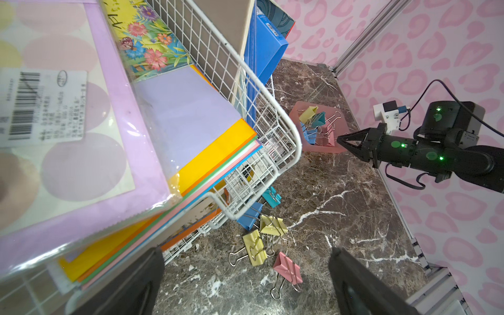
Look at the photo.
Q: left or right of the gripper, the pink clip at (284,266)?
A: My answer: right.
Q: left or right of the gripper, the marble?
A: My answer: right.
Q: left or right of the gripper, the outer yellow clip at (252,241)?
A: My answer: right.
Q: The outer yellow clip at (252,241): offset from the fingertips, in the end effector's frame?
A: Move 1.2 cm right, 18.1 cm down and 15.6 cm forward.
